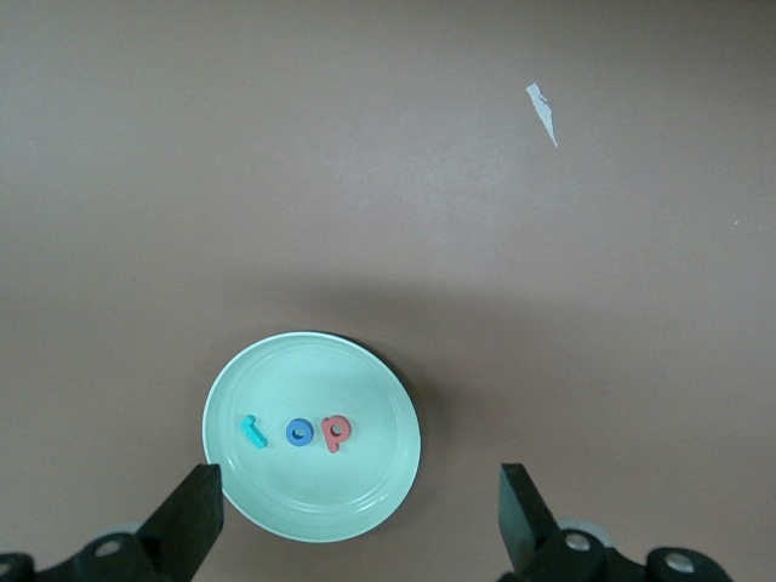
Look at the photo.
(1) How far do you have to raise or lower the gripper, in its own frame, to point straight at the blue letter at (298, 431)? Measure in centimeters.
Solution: Down by 8.8 cm
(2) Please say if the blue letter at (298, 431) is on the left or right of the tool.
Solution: Left
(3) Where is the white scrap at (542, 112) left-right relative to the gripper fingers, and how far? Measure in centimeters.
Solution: Right by 13.4 cm
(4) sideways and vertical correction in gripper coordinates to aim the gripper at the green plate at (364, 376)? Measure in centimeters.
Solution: Left by 1.5 cm, down by 3.3 cm
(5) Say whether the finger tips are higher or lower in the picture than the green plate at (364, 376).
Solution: Lower
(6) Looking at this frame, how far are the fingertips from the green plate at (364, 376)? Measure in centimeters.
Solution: 25.9 cm
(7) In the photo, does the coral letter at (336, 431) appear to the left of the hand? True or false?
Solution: True
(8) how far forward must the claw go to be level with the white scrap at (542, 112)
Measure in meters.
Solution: 0.238 m
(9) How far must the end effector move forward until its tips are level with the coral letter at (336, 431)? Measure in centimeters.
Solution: 26.4 cm
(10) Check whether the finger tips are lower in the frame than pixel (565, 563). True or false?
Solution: False
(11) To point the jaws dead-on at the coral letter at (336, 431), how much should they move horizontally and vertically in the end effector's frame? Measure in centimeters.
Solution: Left by 4.1 cm, down by 8.6 cm
